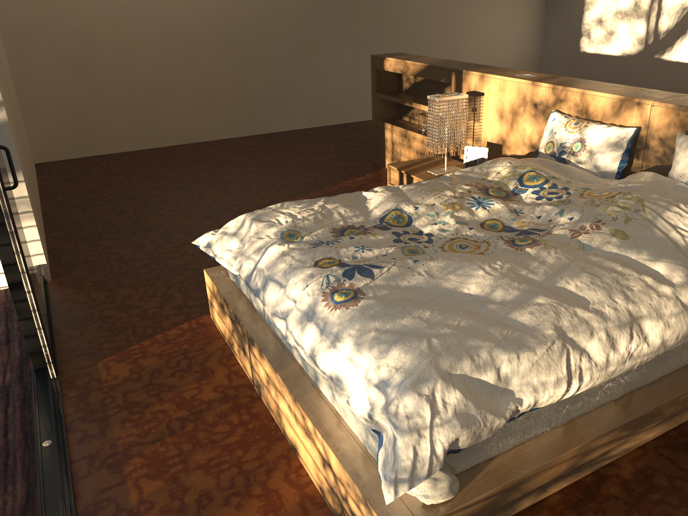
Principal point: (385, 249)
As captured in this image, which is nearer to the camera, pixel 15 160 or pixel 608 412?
pixel 608 412

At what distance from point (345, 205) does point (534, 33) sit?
665cm

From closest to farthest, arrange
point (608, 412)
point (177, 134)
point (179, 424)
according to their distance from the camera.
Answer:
point (608, 412) < point (179, 424) < point (177, 134)

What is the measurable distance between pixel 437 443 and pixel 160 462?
1146 mm

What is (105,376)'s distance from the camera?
253 centimetres

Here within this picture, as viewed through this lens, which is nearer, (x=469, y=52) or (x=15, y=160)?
(x=15, y=160)

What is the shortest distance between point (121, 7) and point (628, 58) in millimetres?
5741

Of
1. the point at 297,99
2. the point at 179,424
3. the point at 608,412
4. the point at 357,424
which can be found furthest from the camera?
the point at 297,99

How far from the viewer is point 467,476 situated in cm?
163

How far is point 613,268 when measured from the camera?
2046 millimetres

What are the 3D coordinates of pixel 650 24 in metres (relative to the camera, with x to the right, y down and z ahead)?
(3.10, -2.63, 6.95)

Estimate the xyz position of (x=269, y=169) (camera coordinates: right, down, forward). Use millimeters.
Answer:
(-1067, -728, 5443)

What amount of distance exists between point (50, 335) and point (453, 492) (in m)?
2.05

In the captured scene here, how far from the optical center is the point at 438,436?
1.44 metres

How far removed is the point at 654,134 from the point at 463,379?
201 centimetres

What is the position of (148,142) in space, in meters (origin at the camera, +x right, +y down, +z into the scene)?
(-2.48, -1.11, 6.22)

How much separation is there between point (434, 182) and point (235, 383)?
1339 millimetres

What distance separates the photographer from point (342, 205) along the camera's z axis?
2705mm

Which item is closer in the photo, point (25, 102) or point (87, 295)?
point (87, 295)

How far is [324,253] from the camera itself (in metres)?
2.22

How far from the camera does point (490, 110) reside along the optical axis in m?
4.00

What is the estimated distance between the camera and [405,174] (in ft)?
13.5

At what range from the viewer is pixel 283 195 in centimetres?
475
